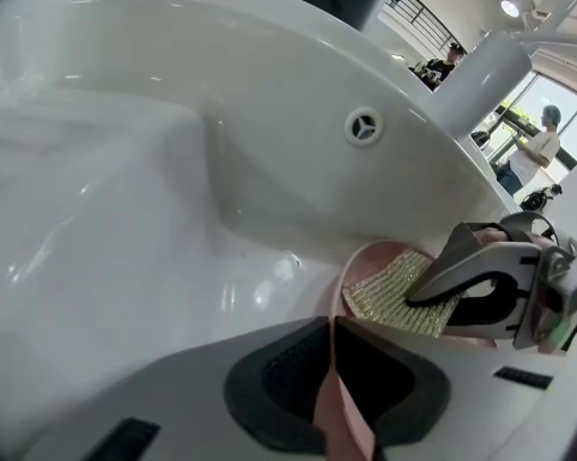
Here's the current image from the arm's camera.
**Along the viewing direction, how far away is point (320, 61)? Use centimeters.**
7.7

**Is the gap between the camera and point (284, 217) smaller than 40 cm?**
yep

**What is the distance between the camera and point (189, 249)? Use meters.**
0.110

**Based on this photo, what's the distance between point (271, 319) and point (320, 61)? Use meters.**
0.174

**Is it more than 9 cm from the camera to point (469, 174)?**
yep

